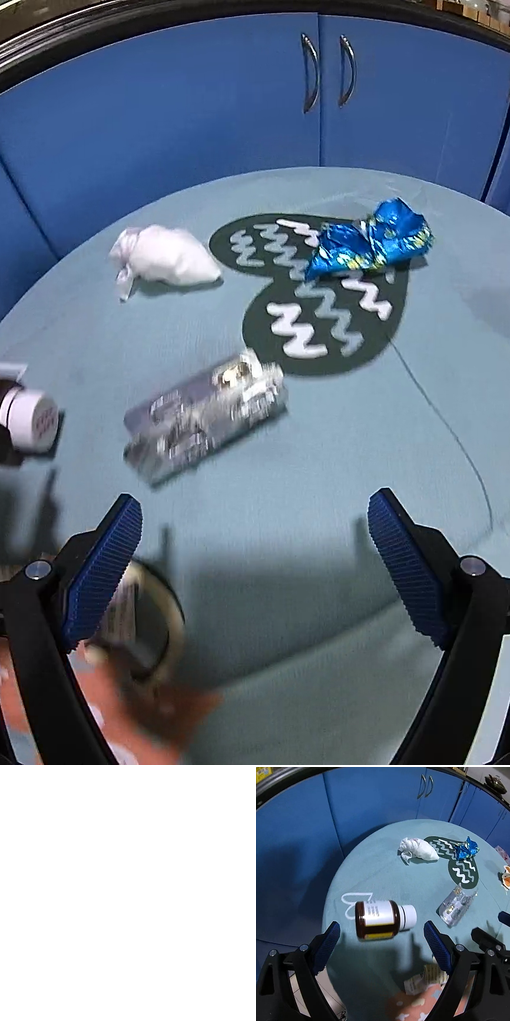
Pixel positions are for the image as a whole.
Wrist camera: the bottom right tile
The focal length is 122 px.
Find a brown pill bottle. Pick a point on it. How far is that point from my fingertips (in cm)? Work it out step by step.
Where the fingertips would meet: pixel (381, 923), depth ≈ 13.1 cm
Brown pill bottle: pixel (382, 919), depth ≈ 11.7 cm
Forward = object depth − fingertip depth = 11.7 − 13.1 = -1.4 cm
Right of the fingertips ≈ 0.1 cm
Down from the fingertips ≈ -0.8 cm
Distance = √(forward² + right² + down²) = √((-1.4)² + 0.1² + (-0.8)²) = 1.6 cm
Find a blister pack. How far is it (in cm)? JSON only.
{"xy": [457, 905], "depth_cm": 15.7}
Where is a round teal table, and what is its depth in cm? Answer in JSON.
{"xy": [401, 884], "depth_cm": 18.5}
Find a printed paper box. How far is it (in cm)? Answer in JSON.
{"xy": [425, 980], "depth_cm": 11.3}
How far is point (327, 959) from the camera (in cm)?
7.7
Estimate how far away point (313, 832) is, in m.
0.186
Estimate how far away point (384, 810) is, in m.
0.287
